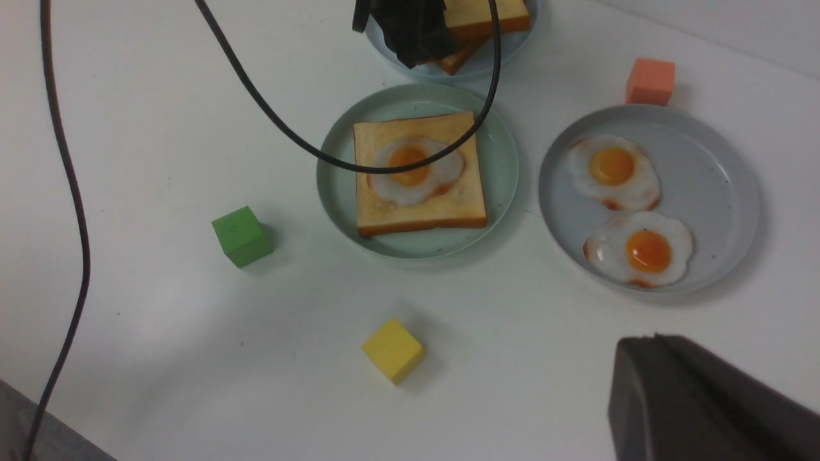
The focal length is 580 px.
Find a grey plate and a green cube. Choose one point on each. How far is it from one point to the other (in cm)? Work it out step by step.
Grey plate: at (710, 197), depth ≈ 52.3 cm
Green cube: at (246, 244), depth ≈ 49.7 cm
Offset across the image ≈ 41.0 cm
Depth offset = 52.3 - 49.7 = 2.6 cm
Straight-line distance = sqrt(offset across the image^2 + depth offset^2) = sqrt(41.0^2 + 2.6^2) = 41.1 cm
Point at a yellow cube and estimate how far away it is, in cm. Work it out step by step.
Position in the image: (391, 347)
Opposite edges: (375, 332), (412, 369)
Size in the image = sqrt((412 - 375)^2 + (369 - 332)^2) = 52 px
True size ≈ 4.1 cm
Depth = focal length * true size / size in the image = 580 * 4.1 / 52 = 45.7 cm
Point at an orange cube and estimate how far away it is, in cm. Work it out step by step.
Position in the image: (650, 85)
Opposite edges: (649, 104), (653, 60)
Size in the image = sqrt((653 - 649)^2 + (104 - 60)^2) = 44 px
True size ≈ 4.1 cm
Depth = focal length * true size / size in the image = 580 * 4.1 / 44 = 54.0 cm
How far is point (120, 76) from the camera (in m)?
0.628
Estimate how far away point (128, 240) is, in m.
0.547
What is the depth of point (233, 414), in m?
0.474
